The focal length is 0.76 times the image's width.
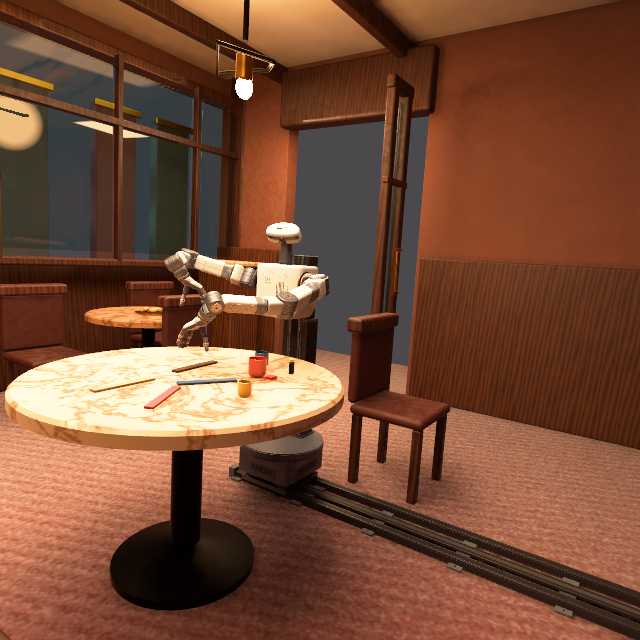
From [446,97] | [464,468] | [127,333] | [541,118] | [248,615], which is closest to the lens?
[248,615]

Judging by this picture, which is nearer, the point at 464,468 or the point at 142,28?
the point at 464,468

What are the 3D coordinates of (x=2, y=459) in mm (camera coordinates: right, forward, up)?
(-1815, 2802, -797)

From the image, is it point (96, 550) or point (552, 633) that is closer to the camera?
point (552, 633)

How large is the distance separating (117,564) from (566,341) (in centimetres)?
337.8

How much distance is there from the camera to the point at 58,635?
5.184 feet

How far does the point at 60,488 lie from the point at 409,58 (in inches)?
163.60

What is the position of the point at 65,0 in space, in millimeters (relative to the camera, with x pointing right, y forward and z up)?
(-2057, 3963, 2583)

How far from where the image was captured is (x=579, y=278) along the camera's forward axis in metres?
3.705

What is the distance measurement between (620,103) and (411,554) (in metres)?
3.415

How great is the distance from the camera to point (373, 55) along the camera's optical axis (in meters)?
4.443

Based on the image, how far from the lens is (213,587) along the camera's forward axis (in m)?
1.792

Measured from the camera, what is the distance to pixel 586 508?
8.671 ft

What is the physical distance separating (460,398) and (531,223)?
5.159 feet

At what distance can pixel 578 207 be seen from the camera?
12.196 ft

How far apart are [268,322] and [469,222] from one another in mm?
2392

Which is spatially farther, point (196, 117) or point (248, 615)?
point (196, 117)

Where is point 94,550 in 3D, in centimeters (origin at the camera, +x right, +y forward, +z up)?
(-93.2, 202.7, -95.3)

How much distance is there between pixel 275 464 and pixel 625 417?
106.47 inches

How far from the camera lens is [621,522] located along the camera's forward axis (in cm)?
251.7

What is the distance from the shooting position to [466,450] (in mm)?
3364

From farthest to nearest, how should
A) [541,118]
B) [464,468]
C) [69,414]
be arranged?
[541,118]
[464,468]
[69,414]

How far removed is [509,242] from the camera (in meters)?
4.012
